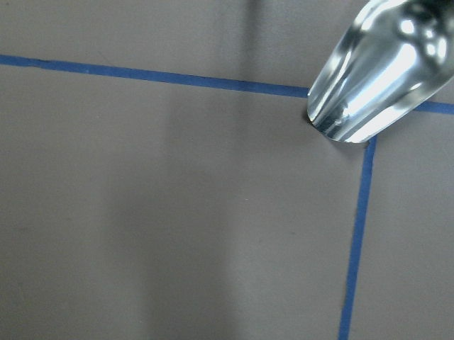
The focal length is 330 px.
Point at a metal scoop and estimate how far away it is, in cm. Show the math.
Pixel: (391, 60)
Endpoints: (344, 36), (429, 96)
Apparent span = √((429 − 344)² + (96 − 36)²) = 104 px
True span ≈ 9.2 cm
Distance from the camera = focal length × true span ÷ apparent span = 330 × 9.2 ÷ 104 = 29.2 cm
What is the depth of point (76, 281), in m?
0.337
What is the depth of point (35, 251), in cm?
33.9
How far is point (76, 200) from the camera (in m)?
0.335
